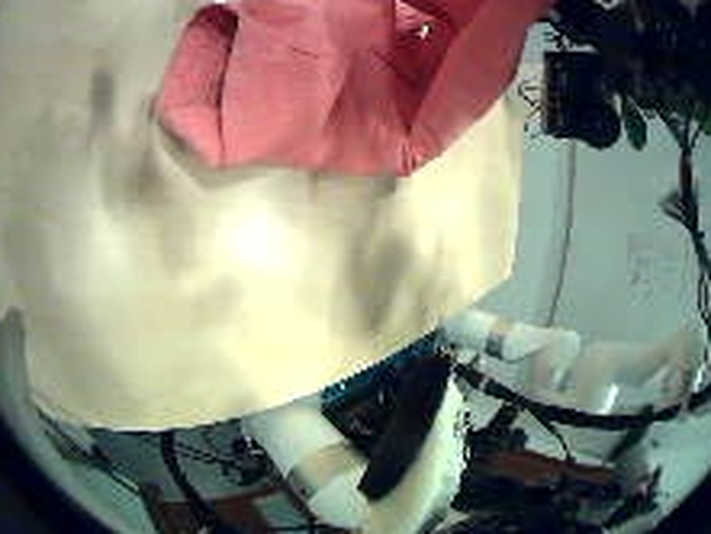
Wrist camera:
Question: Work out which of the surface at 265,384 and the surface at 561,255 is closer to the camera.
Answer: surface at 265,384

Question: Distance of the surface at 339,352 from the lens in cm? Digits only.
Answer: 34.1

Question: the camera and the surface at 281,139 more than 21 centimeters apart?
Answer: nope

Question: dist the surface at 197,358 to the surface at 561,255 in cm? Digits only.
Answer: 136.7

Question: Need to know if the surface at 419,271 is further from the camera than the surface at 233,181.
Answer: yep

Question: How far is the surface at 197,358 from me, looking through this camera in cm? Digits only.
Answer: 22.3

